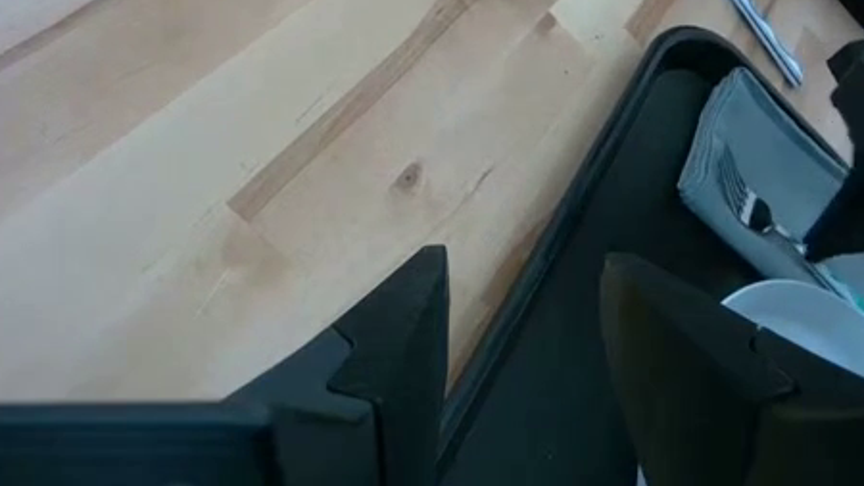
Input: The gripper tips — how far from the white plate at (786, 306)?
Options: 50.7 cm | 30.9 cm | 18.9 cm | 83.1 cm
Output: 30.9 cm
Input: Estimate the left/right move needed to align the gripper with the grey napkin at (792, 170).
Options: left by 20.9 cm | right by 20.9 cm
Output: right by 20.9 cm
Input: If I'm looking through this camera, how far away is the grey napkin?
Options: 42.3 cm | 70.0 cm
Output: 42.3 cm
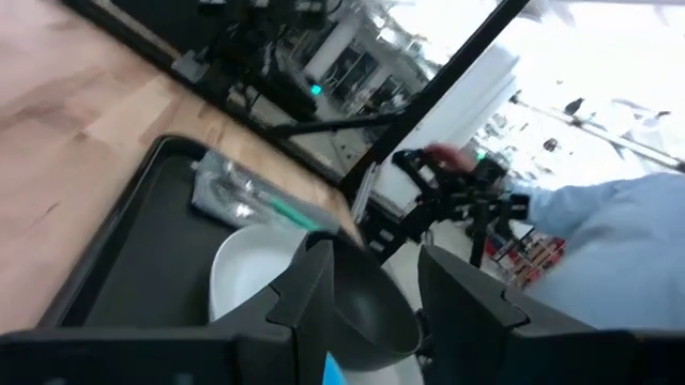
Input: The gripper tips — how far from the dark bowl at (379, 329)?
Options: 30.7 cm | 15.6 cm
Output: 30.7 cm
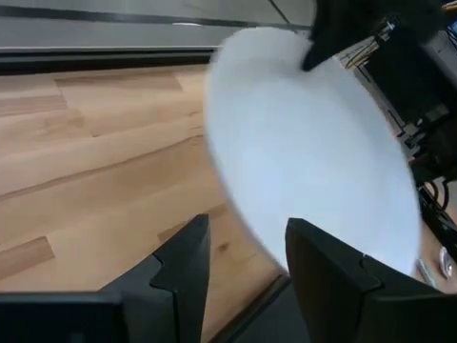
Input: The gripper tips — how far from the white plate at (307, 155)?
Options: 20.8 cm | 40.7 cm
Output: 20.8 cm
